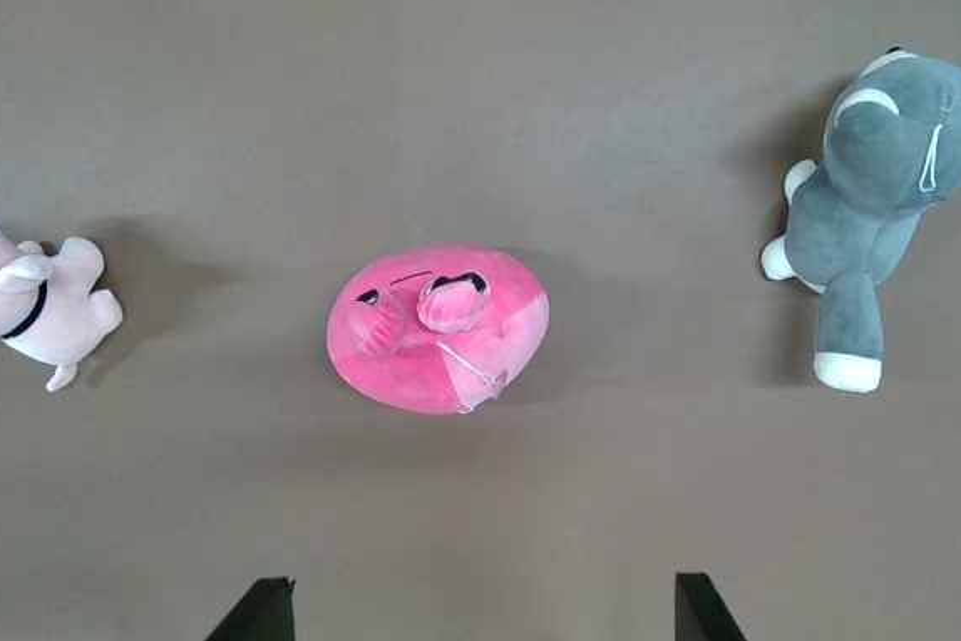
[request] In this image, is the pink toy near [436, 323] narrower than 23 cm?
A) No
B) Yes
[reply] B
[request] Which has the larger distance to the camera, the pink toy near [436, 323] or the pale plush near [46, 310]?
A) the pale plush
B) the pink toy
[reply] A
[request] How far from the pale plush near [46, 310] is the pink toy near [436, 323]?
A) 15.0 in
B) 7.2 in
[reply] A
